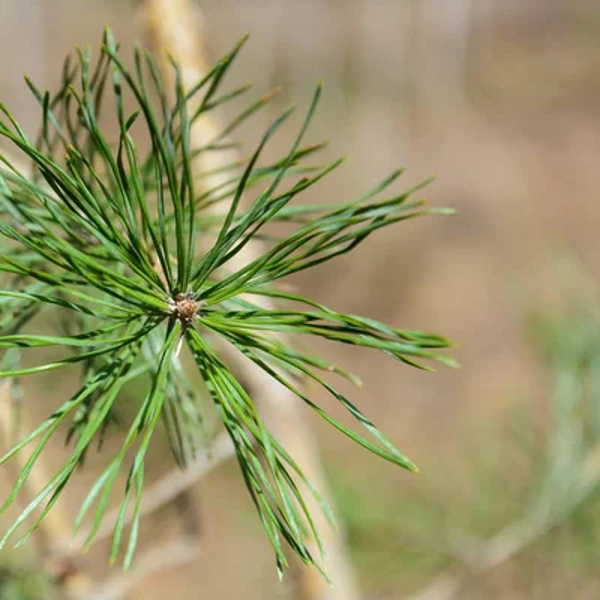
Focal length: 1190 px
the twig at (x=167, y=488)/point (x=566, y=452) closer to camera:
the twig at (x=167, y=488)
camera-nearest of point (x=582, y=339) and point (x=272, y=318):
point (x=272, y=318)
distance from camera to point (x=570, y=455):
15.5 inches
